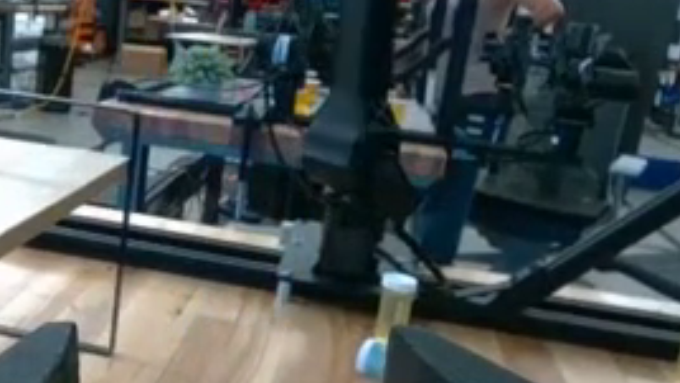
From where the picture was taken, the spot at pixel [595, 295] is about 845 millimetres away.
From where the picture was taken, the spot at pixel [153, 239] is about 811 millimetres away.
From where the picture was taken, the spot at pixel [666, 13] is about 3446 millimetres away.
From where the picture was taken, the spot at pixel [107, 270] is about 750 millimetres away.
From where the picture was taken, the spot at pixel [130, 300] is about 680 millimetres away.
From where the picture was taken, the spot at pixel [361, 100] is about 717 millimetres away.
